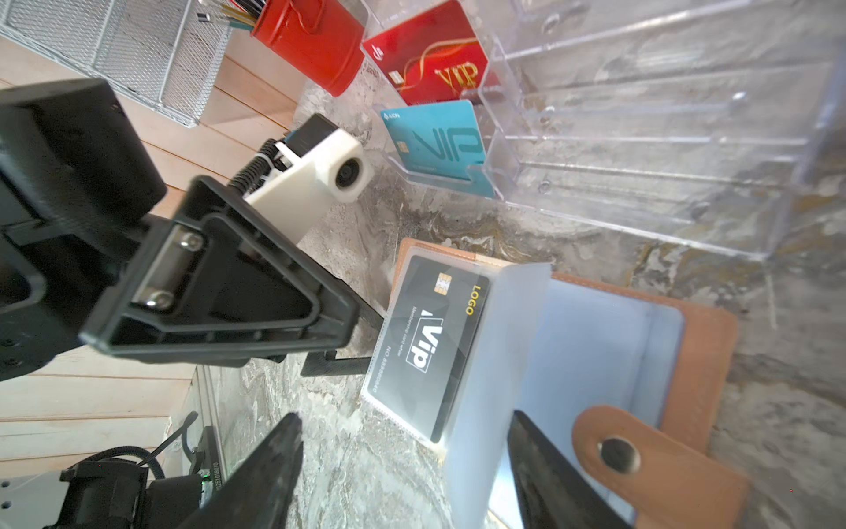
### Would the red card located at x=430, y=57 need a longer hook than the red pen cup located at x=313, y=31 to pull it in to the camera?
no

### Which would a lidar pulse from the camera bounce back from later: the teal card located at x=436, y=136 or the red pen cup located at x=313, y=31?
the red pen cup

